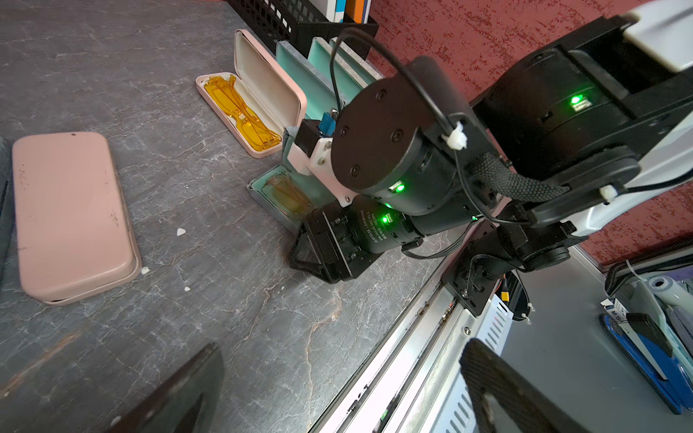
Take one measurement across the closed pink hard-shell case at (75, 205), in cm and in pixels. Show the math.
True size: about 16.7 cm
Endpoints: (69, 132), (83, 299)
Size in the image = sqrt((83 - 69)^2 + (299 - 132)^2) = 168 px
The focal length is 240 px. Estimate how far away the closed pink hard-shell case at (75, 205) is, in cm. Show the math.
Distance from the camera = focal length * true size / size in the image = 240 * 16.7 / 168 = 23.9 cm
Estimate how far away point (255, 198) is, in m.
0.329
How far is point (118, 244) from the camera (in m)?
0.221
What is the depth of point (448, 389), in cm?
29.5
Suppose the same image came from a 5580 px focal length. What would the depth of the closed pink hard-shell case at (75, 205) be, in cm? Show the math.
Distance from the camera = focal length * true size / size in the image = 5580 * 16.7 / 168 = 554.7 cm
